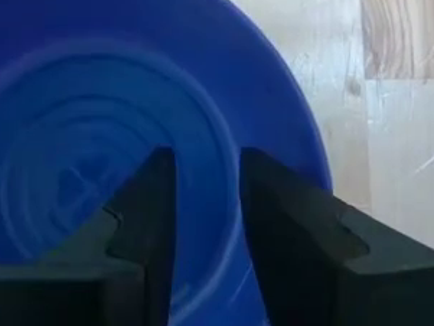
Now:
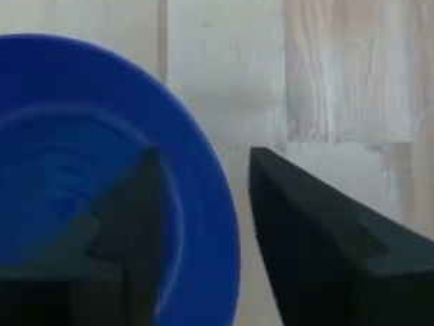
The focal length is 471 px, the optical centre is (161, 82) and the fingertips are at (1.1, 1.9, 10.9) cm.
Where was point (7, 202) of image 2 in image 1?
[30, 160]
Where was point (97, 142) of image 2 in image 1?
[136, 82]
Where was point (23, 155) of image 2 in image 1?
[46, 101]
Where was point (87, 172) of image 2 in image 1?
[124, 120]
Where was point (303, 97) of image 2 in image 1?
[383, 25]
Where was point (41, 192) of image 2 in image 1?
[69, 147]
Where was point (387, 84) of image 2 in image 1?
out of view
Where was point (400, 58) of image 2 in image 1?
out of view
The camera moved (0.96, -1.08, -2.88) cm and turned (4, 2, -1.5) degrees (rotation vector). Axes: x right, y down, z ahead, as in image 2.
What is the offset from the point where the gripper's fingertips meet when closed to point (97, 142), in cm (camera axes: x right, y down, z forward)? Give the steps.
In image 1: (136, 82)
Lens distortion: small
With the camera's turn undone = (136, 82) rotated by (-4, -2, 1.5) degrees = (119, 114)
Parallax in y = 114 − 142 = -28 px
Pixels from centre = 114 − 82 = 32 px
Depth = (focal length × move down − pixels from centre × move ahead) ÷ parallax = (471 × (-1.08) − 32 × (-2.88)) ÷ (-28) = (-508.68 − (-92.16)) ÷ (-28) = -416.52 ÷ (-28) = 14.9 cm
Right of the camera = (x − centre x) × depth ÷ focal length = (97 − 161) × 14.9 ÷ 471 = -2.0 cm
Down from the camera = (y − centre y) × depth ÷ focal length = (142 − 82) × 14.9 ÷ 471 = 1.9 cm
From the fingertips = (right, down, depth) − fingertips = (-2.0, 1.9, 14.9) − (1.1, 1.9, 10.9) = (-3.1, 0.0, 4.0) cm
Between the fingers? no
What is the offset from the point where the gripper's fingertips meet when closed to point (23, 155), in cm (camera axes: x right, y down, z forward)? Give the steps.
In image 1: (46, 101)
Lens distortion: small
With the camera's turn undone = (46, 101) rotated by (-4, -2, 1.5) degrees = (27, 131)
Parallax in y = 131 − 155 = -24 px
Pixels from centre = 131 − 82 = 49 px
Depth = (focal length × move down − pixels from centre × move ahead) ÷ parallax = (471 × (-1.08) − 49 × (-2.88)) ÷ (-24) = (-508.68 − (-141.12)) ÷ (-24) = -367.56 ÷ (-24) = 15.3 cm
Right of the camera = (x − centre x) × depth ÷ focal length = (23 − 161) × 15.3 ÷ 471 = -4.5 cm
Down from the camera = (y − centre y) × depth ÷ focal length = (155 − 82) × 15.3 ÷ 471 = 2.4 cm
From the fingertips = (right, down, depth) − fingertips = (-4.5, 2.4, 15.3) − (1.1, 1.9, 10.9) = (-5.6, 0.5, 4.4) cm
Between the fingers? no
